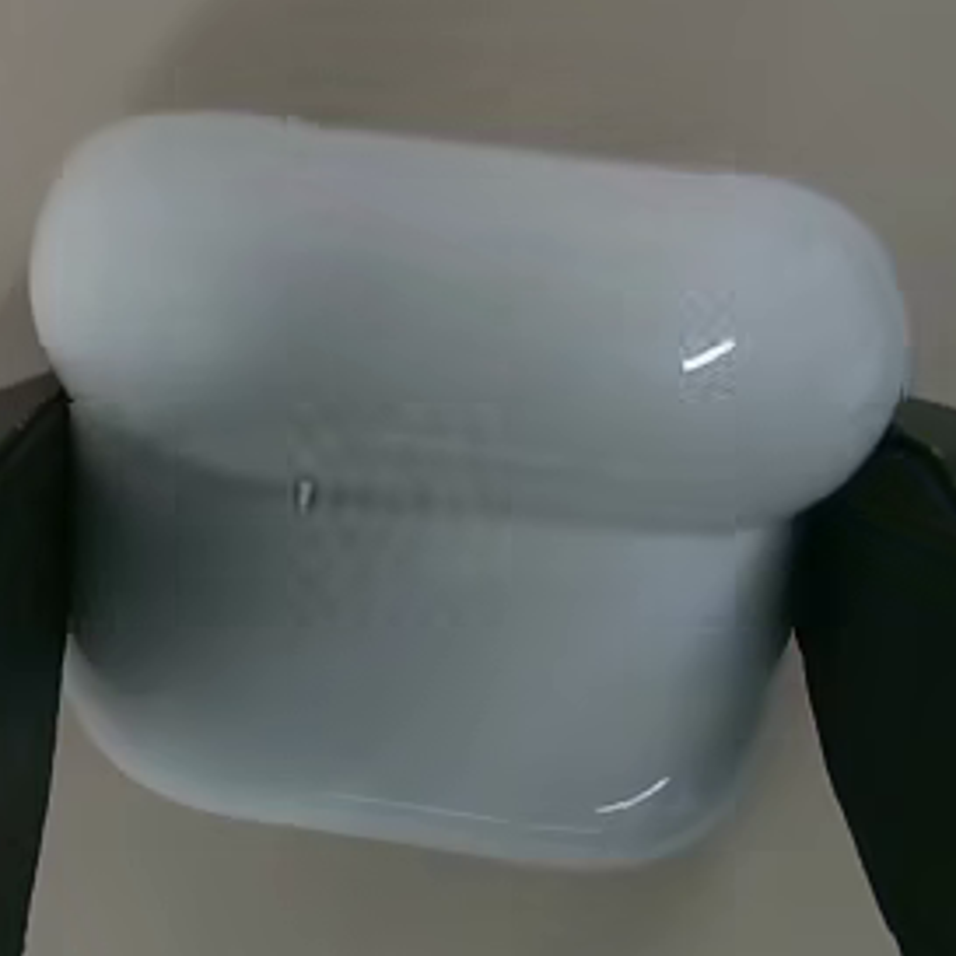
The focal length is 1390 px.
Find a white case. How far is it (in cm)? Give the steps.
Position in the image: (467, 527)
Edges: (77, 452), (790, 537)
Apparent span = sqrt((790 - 77)**2 + (537 - 452)**2) = 718 px
True span ~ 4.5 cm
Distance from the camera = focal length * true span / apparent span = 1390 * 4.5 / 718 = 8.7 cm
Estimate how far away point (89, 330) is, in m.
0.082
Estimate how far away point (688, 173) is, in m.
0.080
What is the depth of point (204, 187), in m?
0.079
